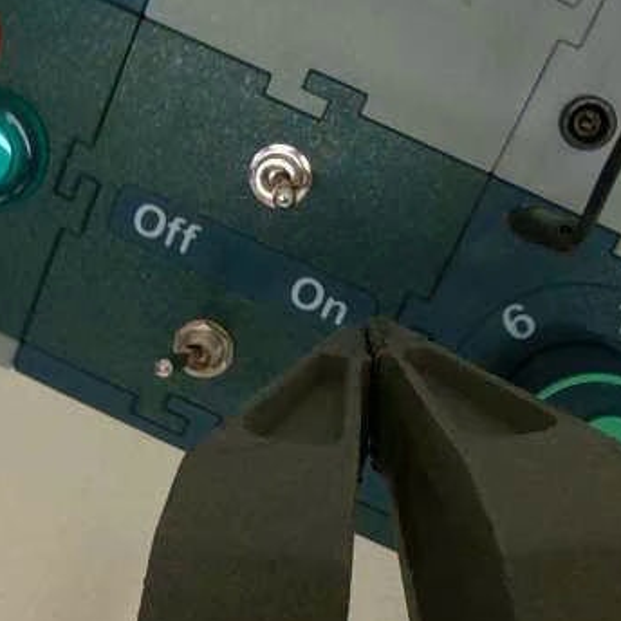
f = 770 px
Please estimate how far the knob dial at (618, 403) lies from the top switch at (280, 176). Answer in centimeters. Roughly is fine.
10

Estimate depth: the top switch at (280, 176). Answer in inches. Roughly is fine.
8

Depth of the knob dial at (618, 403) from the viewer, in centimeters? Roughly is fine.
19

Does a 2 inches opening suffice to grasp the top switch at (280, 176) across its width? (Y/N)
Y

